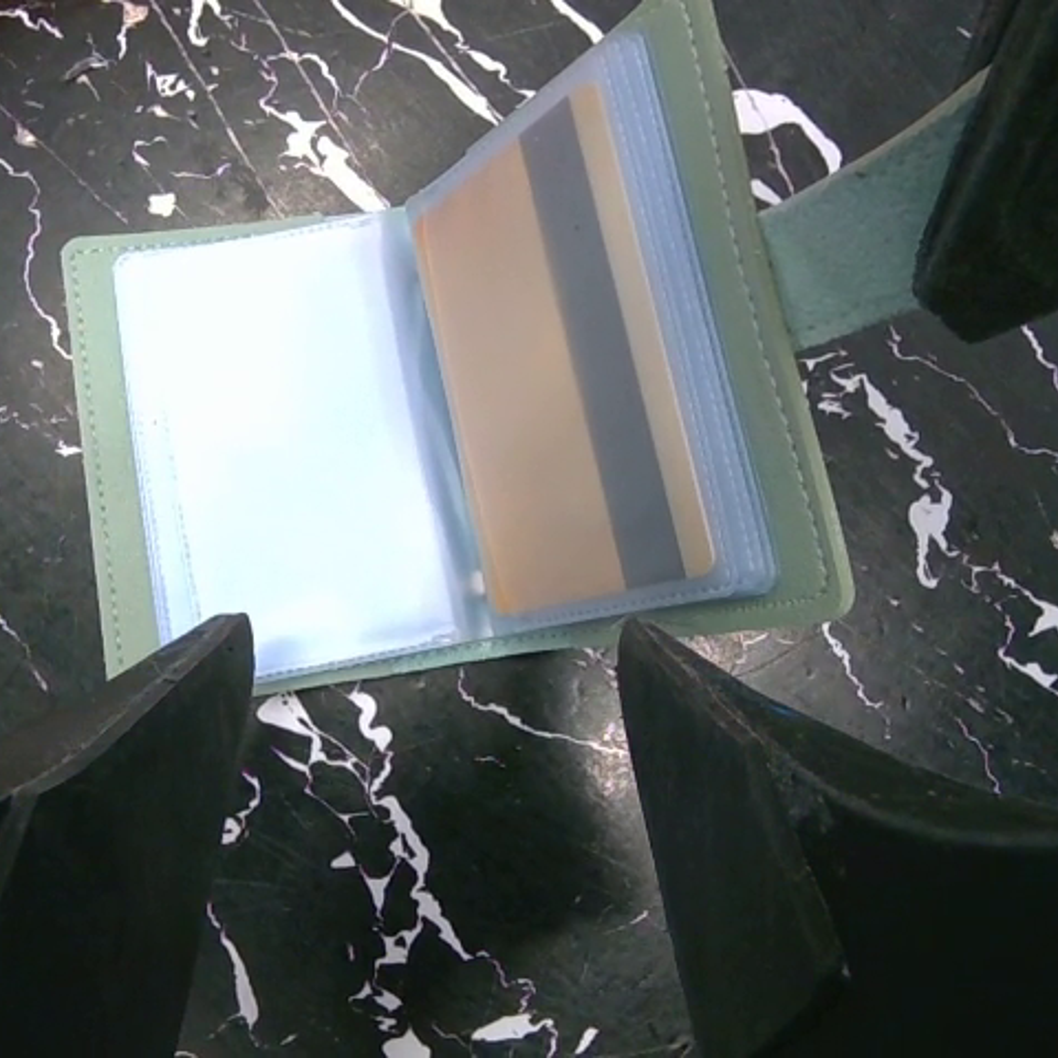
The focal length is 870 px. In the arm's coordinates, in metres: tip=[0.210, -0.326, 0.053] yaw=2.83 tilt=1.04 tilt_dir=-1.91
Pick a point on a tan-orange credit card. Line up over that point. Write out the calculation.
Tan-orange credit card: at (560, 391)
Spot straight below the gripper: (427, 648)
Offset right in the picture ≈ 0.022 m
Offset up in the picture ≈ 0.045 m
Picture right, in the arm's axes = (cos(yaw), sin(yaw)) = (cos(2.83), sin(2.83)) = (-0.952, 0.307)
Picture up, in the arm's axes = (-sin(yaw), cos(yaw)) = (-0.307, -0.952)
Move = offset right · picture right + offset up · picture up = 0.022 · (-0.952, 0.307) + 0.045 · (-0.307, -0.952) = (-0.035, -0.036) m
Target = tip + move = (0.210, -0.326) + (-0.035, -0.036) = (0.175, -0.362) m
Length of the move = √((-0.035)² + (-0.036)²) = 0.050 m
Lined up already (within 0.02 m)? 0.050 ≥ 0.02, so no
